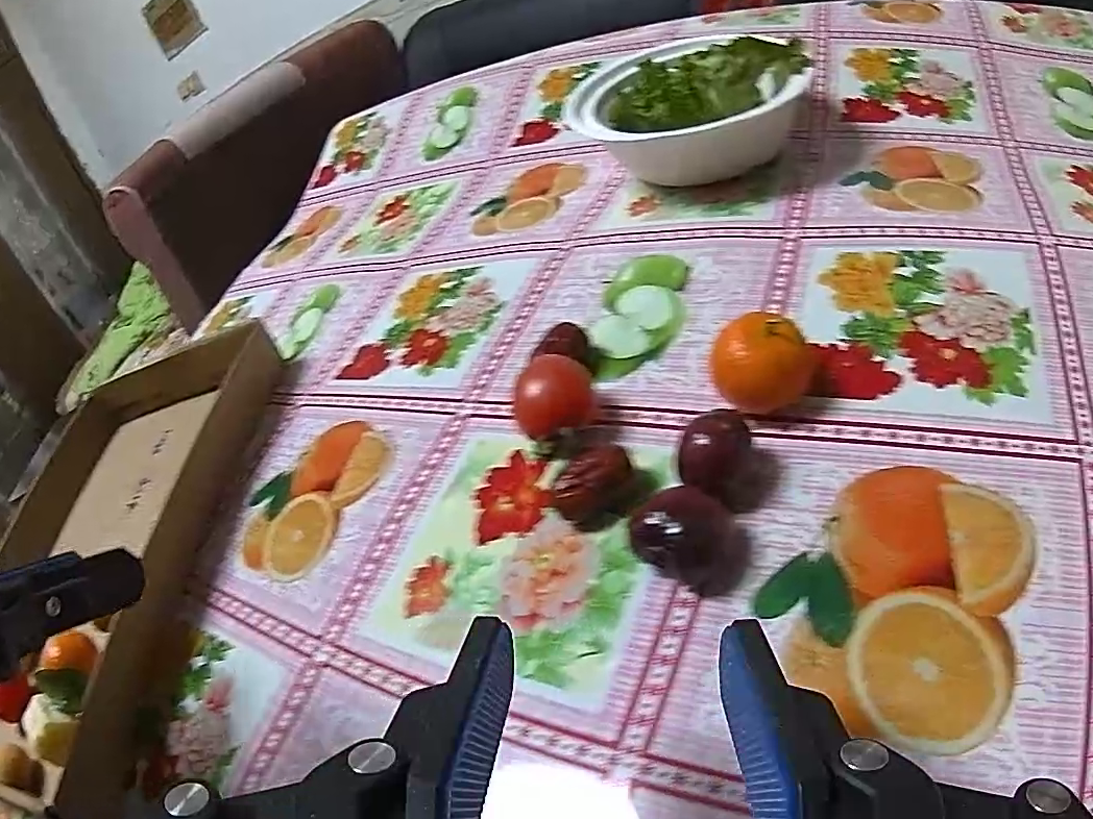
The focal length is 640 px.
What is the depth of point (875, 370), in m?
0.218
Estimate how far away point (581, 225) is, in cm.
34.7
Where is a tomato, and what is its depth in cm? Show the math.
Position in the image: (556, 390)
Opposite edges: (513, 407), (591, 379)
Span in the image = √((591 - 513)² + (407 - 379)²) = 83 px
True span ≈ 2.9 cm
Distance from the camera = focal length × true span / span in the image = 640 × 2.9 / 83 = 22.4 cm
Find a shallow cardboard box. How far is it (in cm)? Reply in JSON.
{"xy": [145, 461], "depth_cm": 34.0}
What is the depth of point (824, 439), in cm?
20.6
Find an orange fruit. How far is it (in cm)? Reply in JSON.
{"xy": [991, 536], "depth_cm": 16.3}
